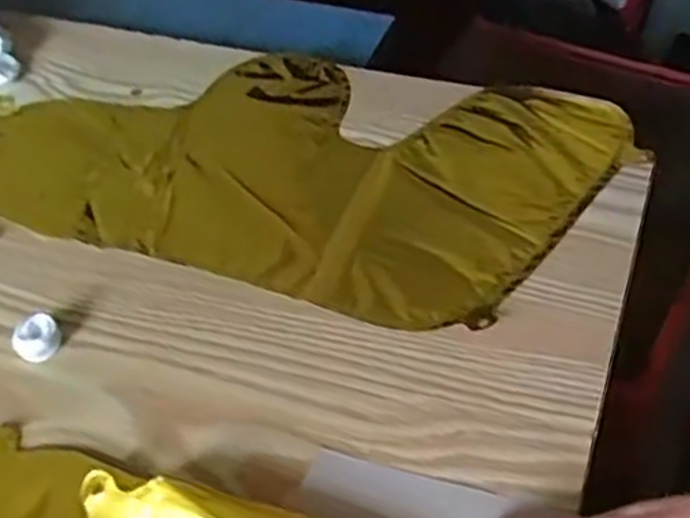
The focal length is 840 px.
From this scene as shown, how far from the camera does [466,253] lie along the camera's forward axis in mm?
438

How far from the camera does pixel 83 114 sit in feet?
1.83

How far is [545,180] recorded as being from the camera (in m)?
0.47

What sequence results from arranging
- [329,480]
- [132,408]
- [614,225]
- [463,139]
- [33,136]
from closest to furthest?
[329,480], [132,408], [614,225], [463,139], [33,136]

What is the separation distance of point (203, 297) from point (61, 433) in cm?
9.2

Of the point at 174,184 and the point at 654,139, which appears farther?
the point at 654,139

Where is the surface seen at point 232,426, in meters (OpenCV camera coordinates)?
(-0.049, 0.074, 0.385)

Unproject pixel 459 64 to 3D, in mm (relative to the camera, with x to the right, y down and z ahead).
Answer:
(143, -242, 1036)

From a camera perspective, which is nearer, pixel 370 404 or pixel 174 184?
pixel 370 404

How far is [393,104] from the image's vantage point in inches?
20.89

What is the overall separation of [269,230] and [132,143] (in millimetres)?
123

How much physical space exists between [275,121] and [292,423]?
0.722 ft

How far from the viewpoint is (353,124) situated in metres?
0.53

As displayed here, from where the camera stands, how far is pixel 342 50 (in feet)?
2.19

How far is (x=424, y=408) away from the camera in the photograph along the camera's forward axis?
0.38 meters

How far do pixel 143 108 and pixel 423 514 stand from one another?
1.102ft

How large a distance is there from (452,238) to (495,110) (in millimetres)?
114

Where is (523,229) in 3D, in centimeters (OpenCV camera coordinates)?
(9.6, -1.6, 44.5)

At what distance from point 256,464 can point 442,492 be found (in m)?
0.08

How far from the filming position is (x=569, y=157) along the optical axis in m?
0.48

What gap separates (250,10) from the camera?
68.1cm

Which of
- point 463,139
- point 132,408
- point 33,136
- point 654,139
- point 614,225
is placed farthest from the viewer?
point 654,139

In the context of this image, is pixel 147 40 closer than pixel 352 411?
No
